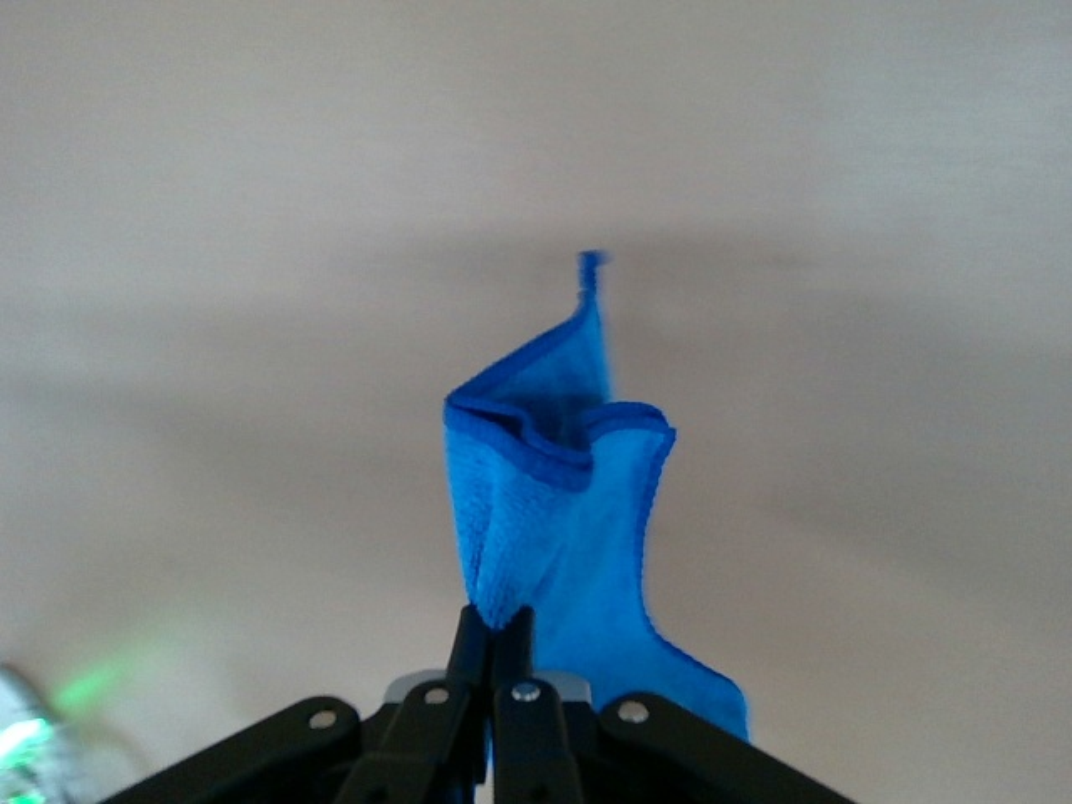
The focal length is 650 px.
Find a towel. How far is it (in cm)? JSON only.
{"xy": [553, 464], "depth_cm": 14.1}
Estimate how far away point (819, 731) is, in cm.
42.2
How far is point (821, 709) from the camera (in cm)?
41.8
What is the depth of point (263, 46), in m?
0.45
